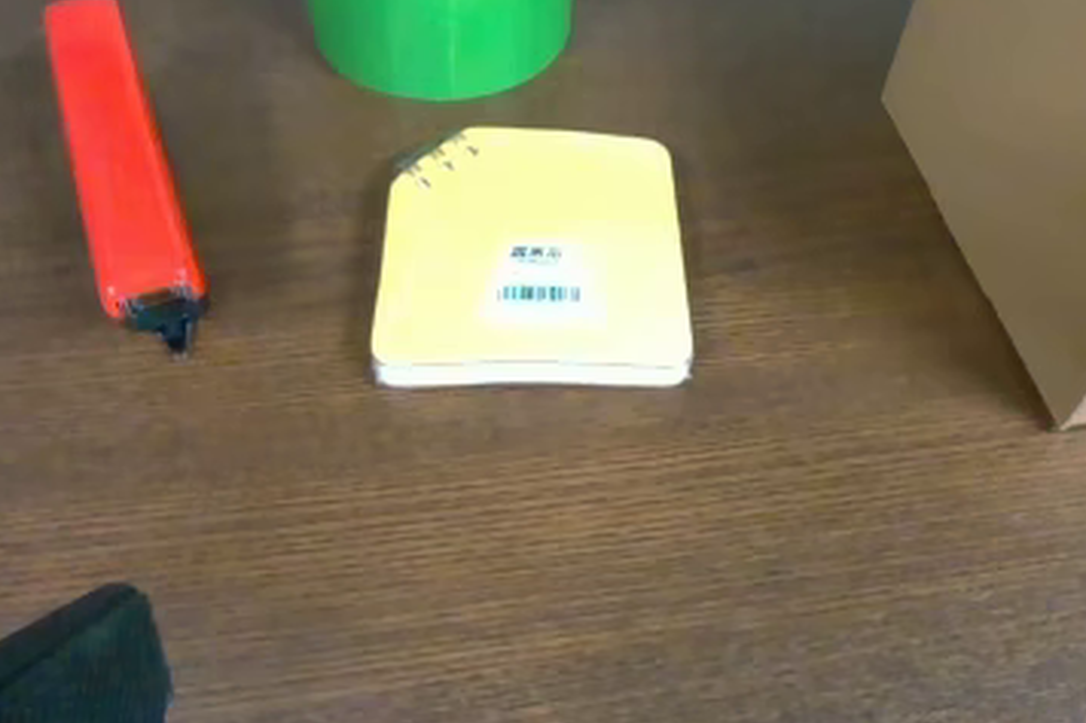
the yellow spiral notepad seen at column 529, row 282 aperture needed (inches): 3.1
camera depth of the yellow spiral notepad seen at column 529, row 282 (inches): 10.1
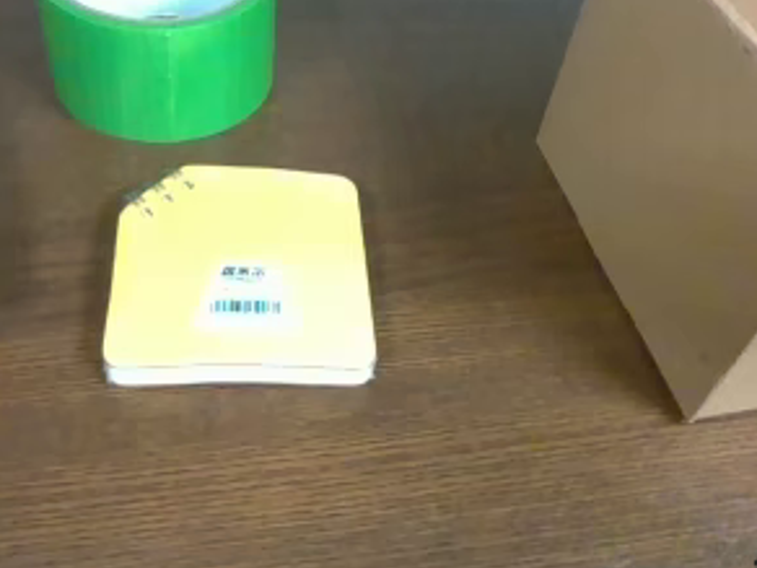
camera depth of the yellow spiral notepad seen at column 237, row 294 (inches): 10.1
